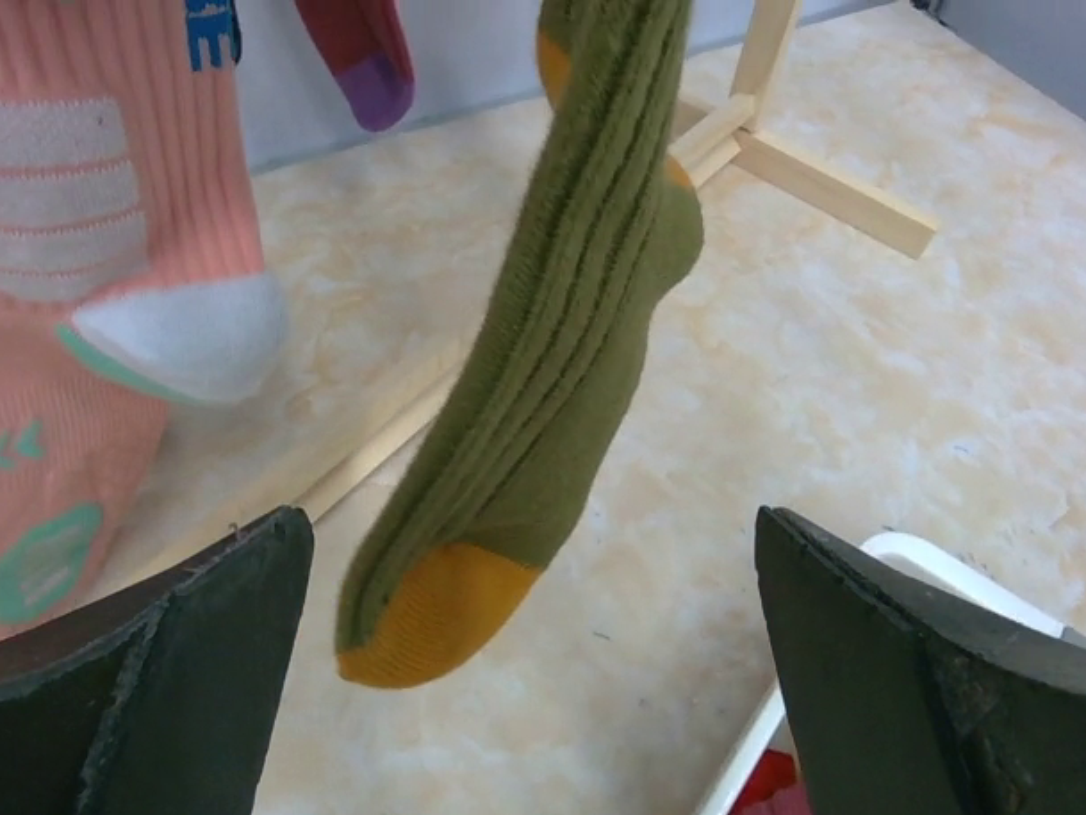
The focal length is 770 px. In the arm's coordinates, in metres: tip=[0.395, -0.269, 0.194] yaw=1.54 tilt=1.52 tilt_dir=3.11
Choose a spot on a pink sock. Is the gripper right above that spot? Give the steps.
Pink sock: at (29, 304)
Where the gripper would land: (529, 528)
Gap right in the picture ≈ -0.124 m
Gap up in the picture ≈ 0.063 m
Picture right, in the arm's axes = (cos(yaw), sin(yaw)) = (cos(1.54), sin(1.54)) = (0.031, 1.000)
Picture up, in the arm's axes = (-sin(yaw), cos(yaw)) = (-1.000, 0.031)
Move = gap right * picture right + gap up * picture up = -0.124 * (0.031, 1.000) + 0.063 * (-1.000, 0.031) = (-0.067, -0.122) m
Target = tip + move = (0.395, -0.269) + (-0.067, -0.122) = (0.328, -0.391) m
Length of the move = sqrt((-0.067)^2 + (-0.122)^2) = 0.139 m
Lined up (within 0.02 m)? 0.139 >= 0.02, so no
